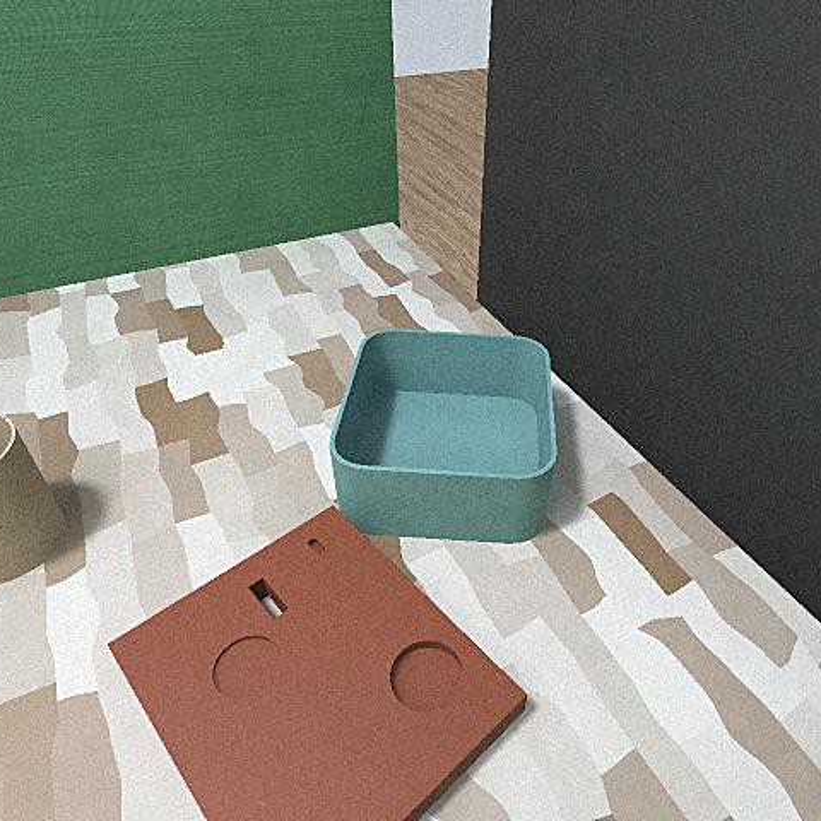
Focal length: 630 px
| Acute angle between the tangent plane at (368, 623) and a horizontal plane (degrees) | 0 deg |
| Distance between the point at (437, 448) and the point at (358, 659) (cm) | 22 centimeters |
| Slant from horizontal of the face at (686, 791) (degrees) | 0 deg |
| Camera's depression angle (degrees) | 41 deg |
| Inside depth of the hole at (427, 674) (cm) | 1 centimeter |
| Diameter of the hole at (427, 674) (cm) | 5 centimeters |
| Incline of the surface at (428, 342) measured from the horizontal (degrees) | 90 deg |
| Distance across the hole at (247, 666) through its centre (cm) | 4 centimeters |
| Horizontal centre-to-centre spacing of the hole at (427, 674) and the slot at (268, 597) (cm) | 13 centimeters |
